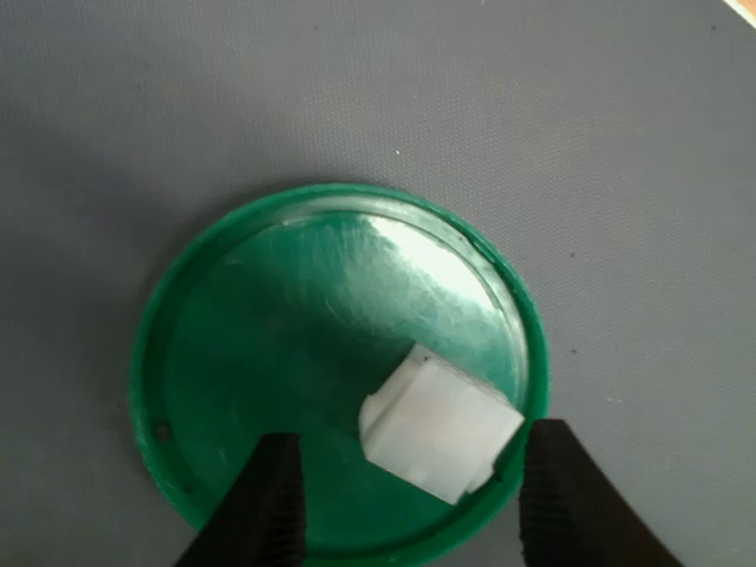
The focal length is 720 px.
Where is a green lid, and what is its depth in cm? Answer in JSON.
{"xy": [295, 304], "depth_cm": 15.5}
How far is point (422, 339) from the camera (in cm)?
15.9
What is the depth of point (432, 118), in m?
0.151
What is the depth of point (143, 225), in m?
0.149
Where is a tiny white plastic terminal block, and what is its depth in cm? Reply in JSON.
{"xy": [437, 425], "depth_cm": 14.8}
